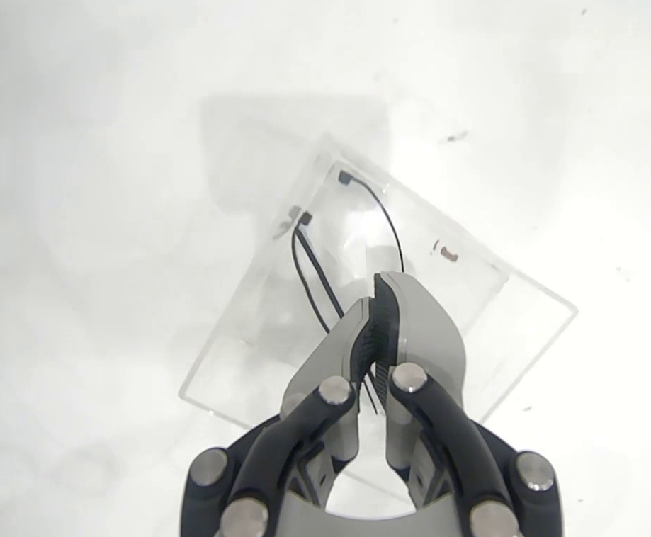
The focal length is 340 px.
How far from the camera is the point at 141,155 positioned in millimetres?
135

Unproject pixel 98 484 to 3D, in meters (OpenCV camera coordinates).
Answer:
(-0.120, 0.113, 0.176)

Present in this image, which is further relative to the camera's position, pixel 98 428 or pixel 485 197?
pixel 98 428

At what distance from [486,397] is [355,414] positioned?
0.329 ft

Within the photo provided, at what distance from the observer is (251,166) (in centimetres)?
13.3

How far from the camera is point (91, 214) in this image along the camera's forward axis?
141mm

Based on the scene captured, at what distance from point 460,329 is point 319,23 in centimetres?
13.0

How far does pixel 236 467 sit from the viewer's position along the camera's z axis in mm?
72

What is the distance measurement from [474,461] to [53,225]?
16.9 centimetres

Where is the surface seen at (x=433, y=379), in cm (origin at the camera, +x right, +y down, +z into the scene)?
(2.9, 2.8, 8.3)

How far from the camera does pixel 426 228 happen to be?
0.135m

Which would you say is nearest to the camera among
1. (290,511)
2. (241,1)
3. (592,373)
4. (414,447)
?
(290,511)

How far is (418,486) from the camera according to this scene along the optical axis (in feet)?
0.253

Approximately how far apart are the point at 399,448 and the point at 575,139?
13.1 cm

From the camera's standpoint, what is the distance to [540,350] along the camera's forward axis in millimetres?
144

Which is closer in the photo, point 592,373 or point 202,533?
point 202,533

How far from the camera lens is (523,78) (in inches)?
4.73
